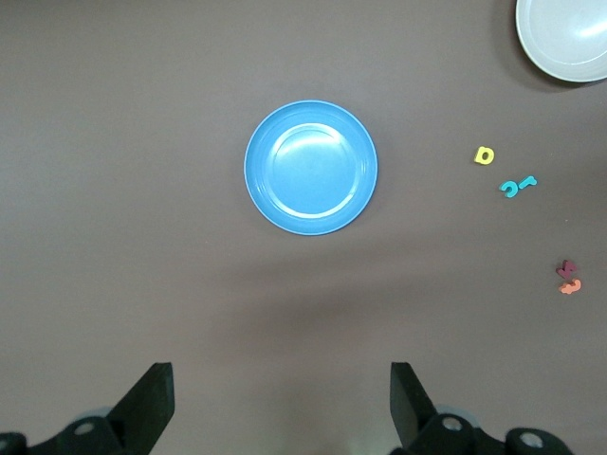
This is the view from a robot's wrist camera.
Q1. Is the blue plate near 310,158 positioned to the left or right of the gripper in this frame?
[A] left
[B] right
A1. B

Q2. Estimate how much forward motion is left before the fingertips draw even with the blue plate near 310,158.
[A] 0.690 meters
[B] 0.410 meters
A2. B

